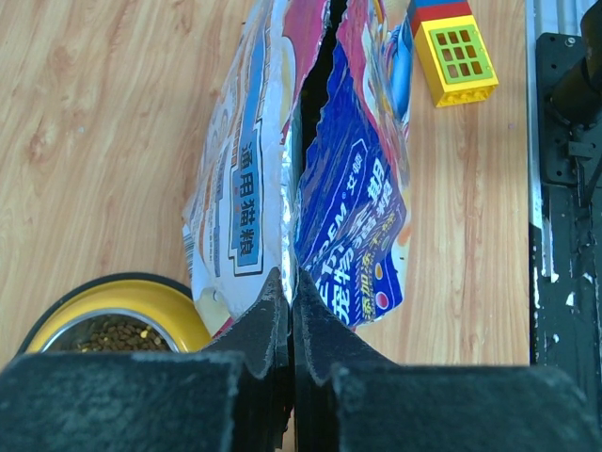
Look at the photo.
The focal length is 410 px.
far object pixel (343,299) vs the bag at (359,188) - pixel (343,299)
depth of pixel (584,342) - 40.9 centimeters
depth reading for pixel (533,40) - 51.2 centimeters
pixel (267,221) range from camera - 14.3 centimeters
depth of pixel (36,134) - 45.7 centimeters
pixel (122,184) z-depth - 44.3 centimeters
estimated depth of pixel (86,415) - 3.1 centimeters
the bag at (359,188)–pixel (122,184) distance - 34.1 centimeters
